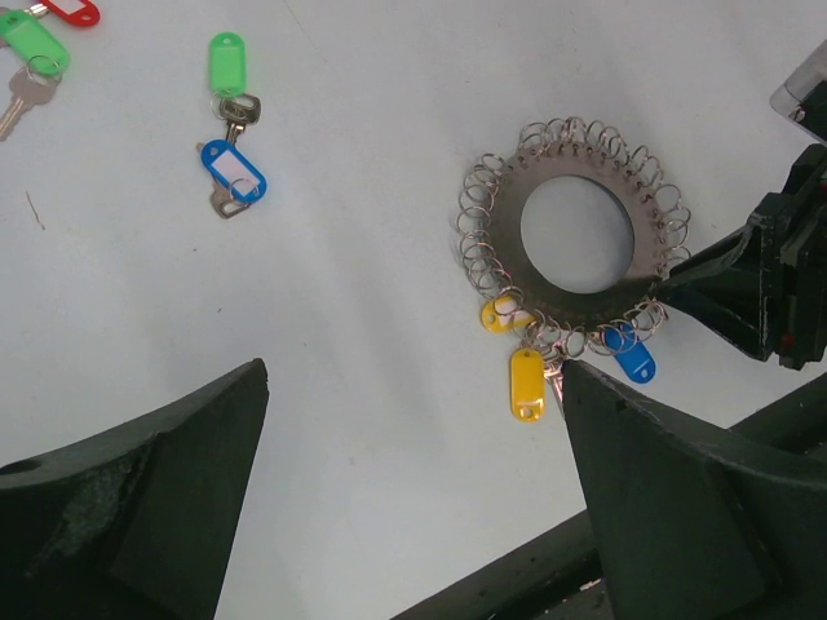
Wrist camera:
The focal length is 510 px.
Knock the green tag at [228, 54] into the small silver key at [30, 93]: which way does the small silver key at [30, 93] go on camera, left or right?
left

Someone meant to say 'the left one' of the small silver key at [30, 93] and the green tag at [228, 54], as the camera sees them, but said 'the right one' by mistake. Which did they intend, the green tag at [228, 54] or the small silver key at [30, 93]?
the small silver key

